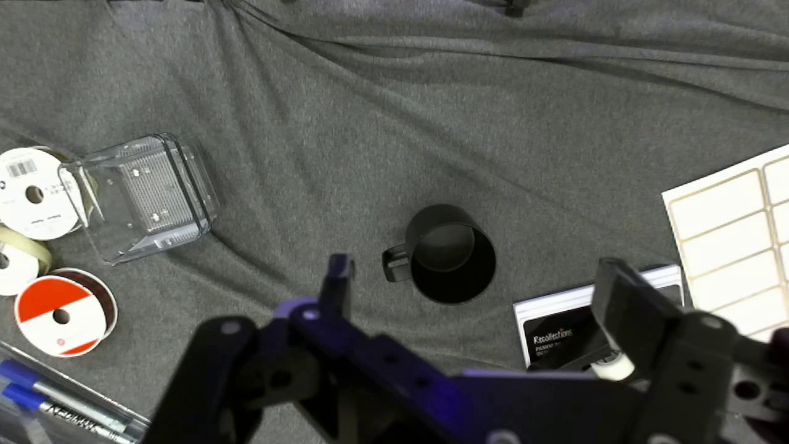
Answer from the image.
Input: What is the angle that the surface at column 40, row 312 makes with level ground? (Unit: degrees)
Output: about 4°
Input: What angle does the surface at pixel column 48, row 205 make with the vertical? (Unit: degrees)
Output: about 86°
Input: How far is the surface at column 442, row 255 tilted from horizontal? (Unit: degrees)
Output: about 11°
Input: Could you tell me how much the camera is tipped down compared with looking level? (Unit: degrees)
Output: about 75°
